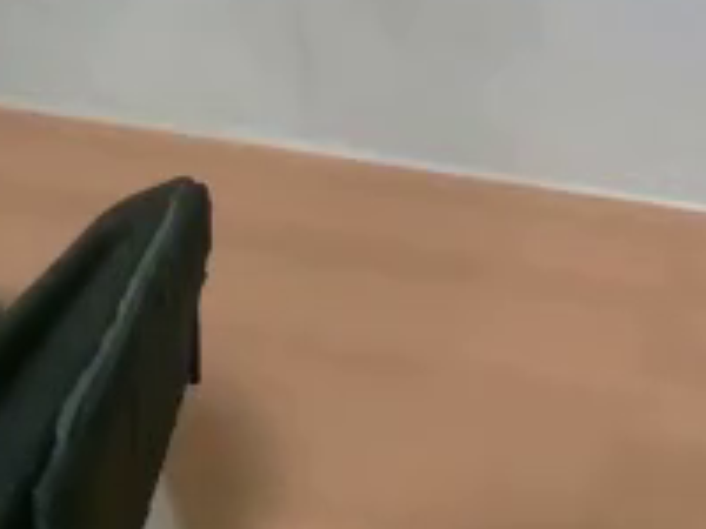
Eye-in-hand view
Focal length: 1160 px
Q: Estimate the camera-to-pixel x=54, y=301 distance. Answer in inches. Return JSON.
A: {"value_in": 4.1}
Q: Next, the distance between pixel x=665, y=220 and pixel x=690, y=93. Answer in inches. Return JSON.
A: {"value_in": 3.8}
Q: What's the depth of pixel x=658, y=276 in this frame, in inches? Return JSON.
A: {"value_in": 31.4}
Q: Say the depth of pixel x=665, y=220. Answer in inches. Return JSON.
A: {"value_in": 33.4}
